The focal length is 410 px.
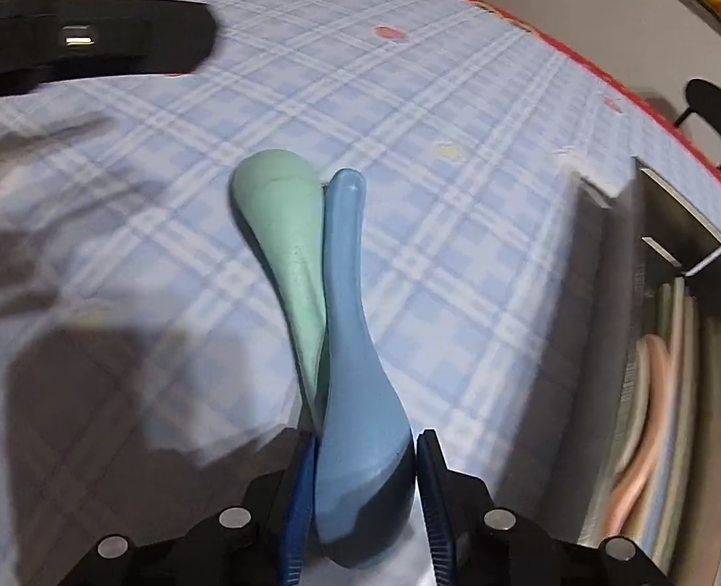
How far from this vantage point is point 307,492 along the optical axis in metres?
0.09

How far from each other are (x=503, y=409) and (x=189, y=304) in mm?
126

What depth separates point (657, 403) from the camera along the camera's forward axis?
0.14 meters

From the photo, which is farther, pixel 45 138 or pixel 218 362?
pixel 45 138

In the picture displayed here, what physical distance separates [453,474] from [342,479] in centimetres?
3.3

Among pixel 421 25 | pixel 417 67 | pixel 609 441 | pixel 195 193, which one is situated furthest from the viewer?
pixel 421 25

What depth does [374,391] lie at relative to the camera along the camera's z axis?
0.12 m

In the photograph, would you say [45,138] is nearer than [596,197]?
Yes

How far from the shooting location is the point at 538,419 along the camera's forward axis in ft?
0.49

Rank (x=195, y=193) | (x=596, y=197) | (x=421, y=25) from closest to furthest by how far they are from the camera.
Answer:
1. (x=195, y=193)
2. (x=596, y=197)
3. (x=421, y=25)

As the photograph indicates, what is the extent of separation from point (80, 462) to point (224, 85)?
20.9 centimetres

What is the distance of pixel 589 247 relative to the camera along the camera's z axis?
205 millimetres

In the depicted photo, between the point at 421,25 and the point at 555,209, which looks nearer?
the point at 555,209

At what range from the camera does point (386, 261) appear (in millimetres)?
170

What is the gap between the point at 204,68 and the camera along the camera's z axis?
220mm

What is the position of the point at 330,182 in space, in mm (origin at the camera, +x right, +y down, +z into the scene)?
(-13, -47, 170)

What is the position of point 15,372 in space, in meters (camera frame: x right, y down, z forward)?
(-0.135, 0.027, 0.116)

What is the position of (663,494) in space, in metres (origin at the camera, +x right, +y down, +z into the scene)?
(0.137, 0.086, 0.131)

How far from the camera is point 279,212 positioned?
0.15 meters

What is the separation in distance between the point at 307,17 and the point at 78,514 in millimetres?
349

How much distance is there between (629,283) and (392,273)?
0.334ft

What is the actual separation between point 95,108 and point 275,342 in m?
0.19

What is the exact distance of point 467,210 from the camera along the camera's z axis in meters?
0.20
